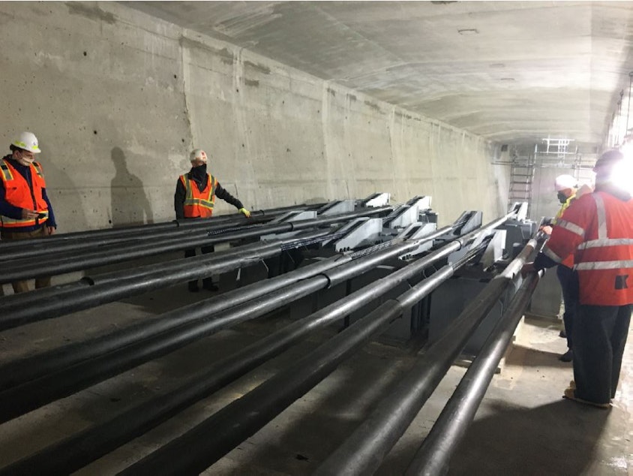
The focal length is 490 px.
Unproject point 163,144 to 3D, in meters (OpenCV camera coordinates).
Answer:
(-1.85, -1.13, 5.96)

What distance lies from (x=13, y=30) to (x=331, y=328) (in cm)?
396

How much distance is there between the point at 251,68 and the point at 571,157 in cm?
1750

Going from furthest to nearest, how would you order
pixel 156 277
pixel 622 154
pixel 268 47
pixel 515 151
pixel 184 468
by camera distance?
pixel 515 151, pixel 268 47, pixel 622 154, pixel 156 277, pixel 184 468

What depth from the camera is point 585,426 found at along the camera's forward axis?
2.95 metres

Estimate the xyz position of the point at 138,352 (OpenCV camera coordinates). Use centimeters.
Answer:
(-71, 46, 197)

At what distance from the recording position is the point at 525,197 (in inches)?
877

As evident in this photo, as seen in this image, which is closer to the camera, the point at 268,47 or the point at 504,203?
the point at 268,47

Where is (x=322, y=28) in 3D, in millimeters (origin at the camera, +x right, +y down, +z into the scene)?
(77, -2508, 5891)

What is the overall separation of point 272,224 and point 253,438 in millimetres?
2431

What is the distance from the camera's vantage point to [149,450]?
2.41 metres

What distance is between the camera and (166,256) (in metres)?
6.08

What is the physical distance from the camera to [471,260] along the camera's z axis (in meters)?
4.91

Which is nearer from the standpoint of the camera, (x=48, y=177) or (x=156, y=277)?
(x=156, y=277)

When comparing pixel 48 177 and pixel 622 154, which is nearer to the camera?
pixel 622 154

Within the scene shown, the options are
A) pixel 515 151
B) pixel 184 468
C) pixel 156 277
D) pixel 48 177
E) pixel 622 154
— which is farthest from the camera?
pixel 515 151

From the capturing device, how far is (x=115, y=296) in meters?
2.18

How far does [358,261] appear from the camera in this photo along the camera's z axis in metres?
3.44

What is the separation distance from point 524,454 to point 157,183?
4782 mm

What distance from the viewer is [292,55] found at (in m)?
7.30

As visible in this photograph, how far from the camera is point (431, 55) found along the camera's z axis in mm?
6957

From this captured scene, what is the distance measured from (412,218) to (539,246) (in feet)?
6.81

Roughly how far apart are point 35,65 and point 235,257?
3.24 m
